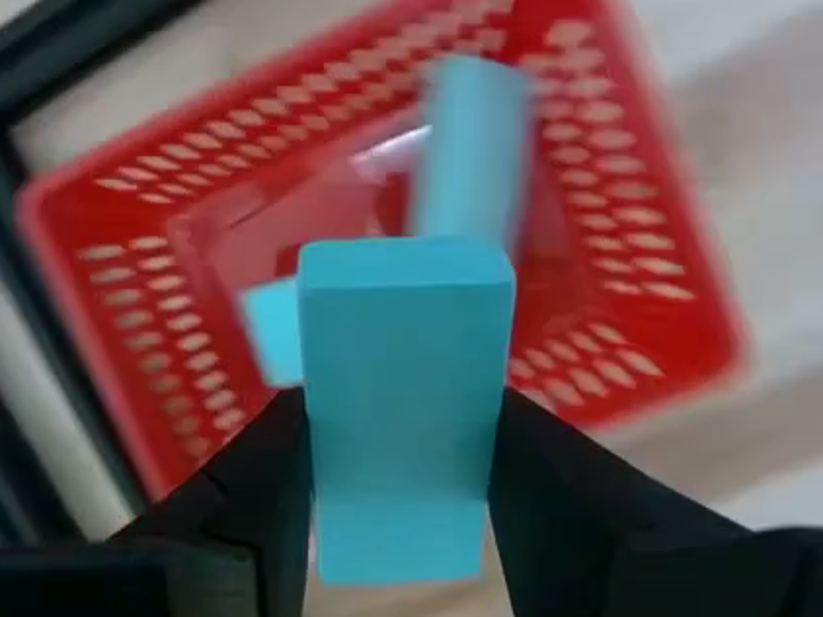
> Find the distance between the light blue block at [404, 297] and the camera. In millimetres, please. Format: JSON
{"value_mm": 83}
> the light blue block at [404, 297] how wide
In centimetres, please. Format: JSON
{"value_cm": 2.7}
